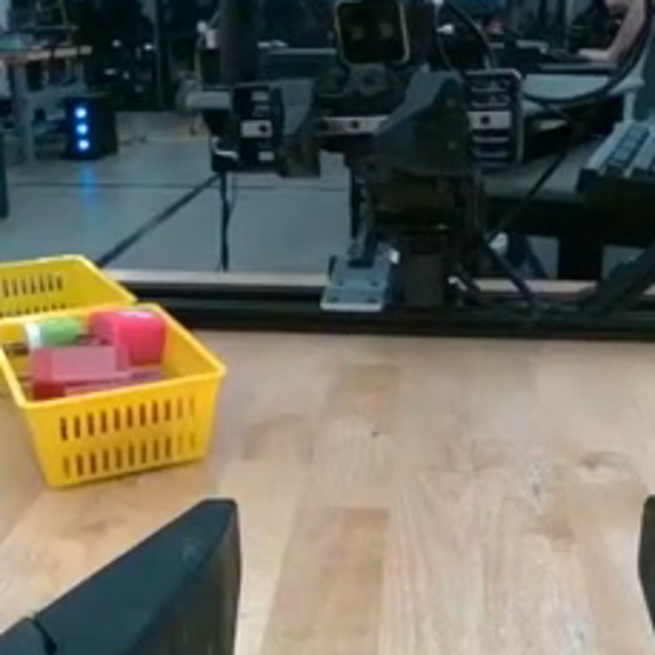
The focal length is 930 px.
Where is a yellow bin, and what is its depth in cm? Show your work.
Location: (110, 433)
Edges: (15, 405), (220, 382)
Apparent size = sqrt((220 - 15)^2 + (405 - 382)^2) = 206 px
Physical size: about 10.7 cm
Distance from the camera = focal length * physical size / apparent size = 930 * 10.7 / 206 = 48.3 cm
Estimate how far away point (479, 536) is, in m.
0.464
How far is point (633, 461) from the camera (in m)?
0.540
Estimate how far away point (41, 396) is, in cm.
52.0
